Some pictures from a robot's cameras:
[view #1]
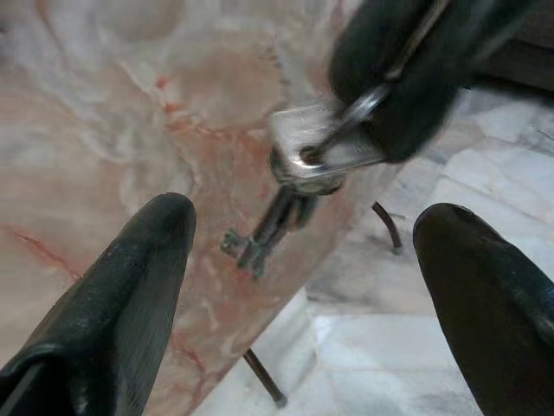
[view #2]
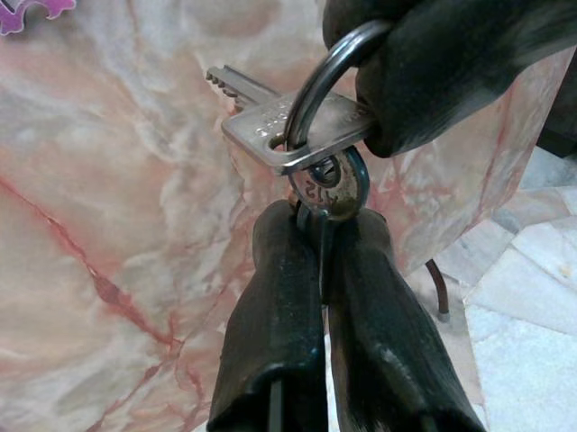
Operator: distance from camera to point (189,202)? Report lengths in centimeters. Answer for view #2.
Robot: Maybe 30.0 cm.
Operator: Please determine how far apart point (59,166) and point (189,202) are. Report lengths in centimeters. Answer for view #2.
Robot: Straight line: 9.8 cm.
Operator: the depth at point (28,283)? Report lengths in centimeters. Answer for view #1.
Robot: I'd say 27.6 cm.
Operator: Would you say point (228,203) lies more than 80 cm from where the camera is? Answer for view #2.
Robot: no
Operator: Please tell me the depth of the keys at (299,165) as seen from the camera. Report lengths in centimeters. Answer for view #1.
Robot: That's 7.9 cm.
